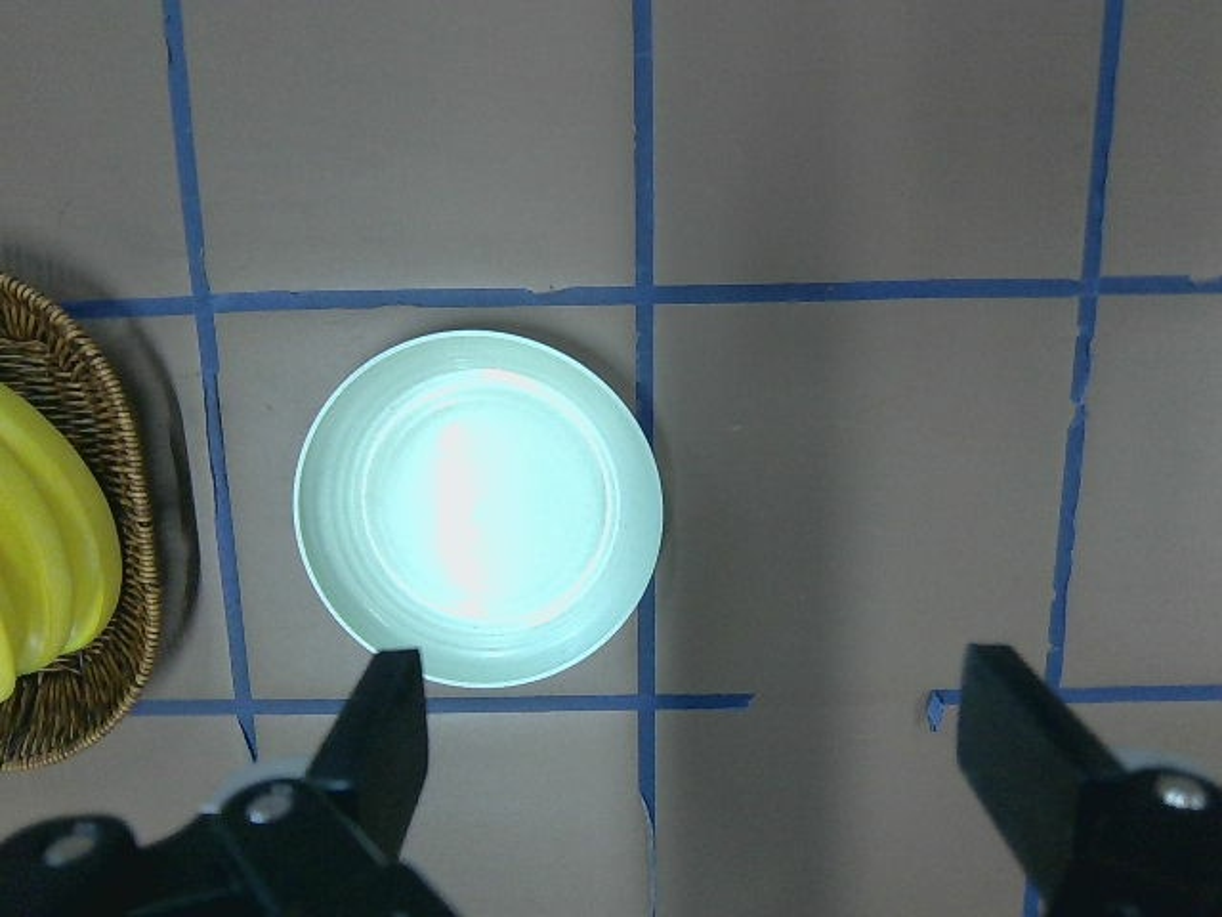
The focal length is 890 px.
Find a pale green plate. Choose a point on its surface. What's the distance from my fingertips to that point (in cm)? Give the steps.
Where the fingertips would meet: pixel (690, 671), depth ≈ 15.9 cm
Pale green plate: pixel (478, 488), depth ≈ 48.8 cm
Ahead = object depth - fingertip depth = 48.8 - 15.9 = 32.9 cm
Right of the fingertips ≈ -9.2 cm
Down from the fingertips ≈ -2.0 cm
Total distance = sqrt(ahead^2 + right^2 + down^2) = sqrt(32.9^2 + (-9.2)^2 + (-2.0)^2) = 34.2 cm
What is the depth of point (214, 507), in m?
0.50
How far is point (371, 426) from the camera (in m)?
0.48
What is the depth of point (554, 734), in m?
0.53
